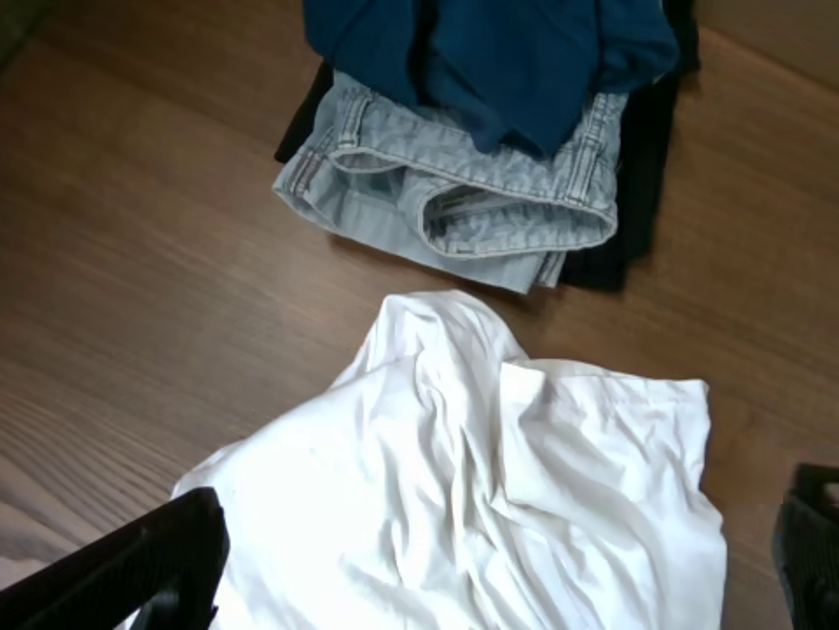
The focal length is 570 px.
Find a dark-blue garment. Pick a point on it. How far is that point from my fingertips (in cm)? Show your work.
Where the fingertips would meet: at (498, 517), depth ≈ 9.5 cm
Dark-blue garment: at (497, 60), depth ≈ 34.5 cm
Ahead = object depth − fingertip depth = 34.5 − 9.5 = 25.0 cm
Right of the fingertips ≈ -0.3 cm
Down from the fingertips ≈ -19.0 cm
Distance = √(ahead² + right² + down²) = √(25.0² + (-0.3)² + (-19.0)²) = 31.4 cm
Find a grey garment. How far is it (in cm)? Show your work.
Location: (388, 177)
Edge pixels: (283, 170), (614, 196)
Size in pixels = √((614 − 283)² + (196 − 170)²) = 332 px
True size ≈ 21.5 cm
Distance = focal length × true size / size in pixels = 570 × 21.5 / 332 = 36.9 cm
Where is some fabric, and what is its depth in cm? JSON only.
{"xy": [465, 496], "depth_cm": 35.9}
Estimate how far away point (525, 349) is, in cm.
42.1
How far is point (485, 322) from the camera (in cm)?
38.7
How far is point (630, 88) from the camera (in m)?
0.391
